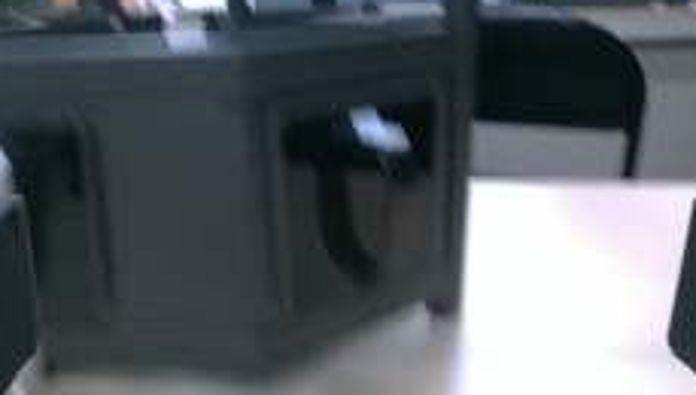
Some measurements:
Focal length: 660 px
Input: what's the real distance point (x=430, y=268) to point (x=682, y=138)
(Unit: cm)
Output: 165.1
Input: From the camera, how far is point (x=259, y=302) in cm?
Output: 19.3
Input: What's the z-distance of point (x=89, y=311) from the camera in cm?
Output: 19.9
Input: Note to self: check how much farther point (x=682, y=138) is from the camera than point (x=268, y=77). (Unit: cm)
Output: 151.2
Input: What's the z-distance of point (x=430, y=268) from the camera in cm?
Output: 24.6
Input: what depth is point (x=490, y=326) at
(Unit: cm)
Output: 26.5
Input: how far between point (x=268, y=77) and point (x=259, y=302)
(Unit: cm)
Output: 6.5
